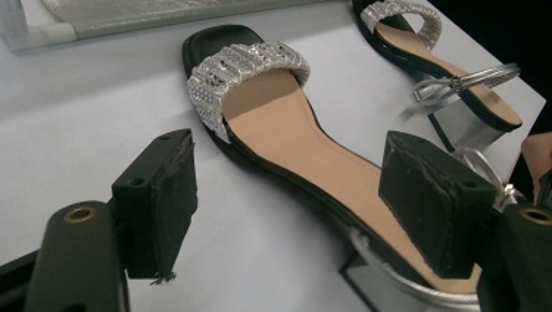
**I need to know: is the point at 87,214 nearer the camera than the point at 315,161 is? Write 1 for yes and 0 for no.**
1

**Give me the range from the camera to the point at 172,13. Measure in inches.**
9.7

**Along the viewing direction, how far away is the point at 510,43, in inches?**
23.4

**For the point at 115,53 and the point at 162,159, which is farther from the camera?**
point at 115,53

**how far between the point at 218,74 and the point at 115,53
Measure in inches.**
3.0

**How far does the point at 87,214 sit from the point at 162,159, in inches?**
0.9

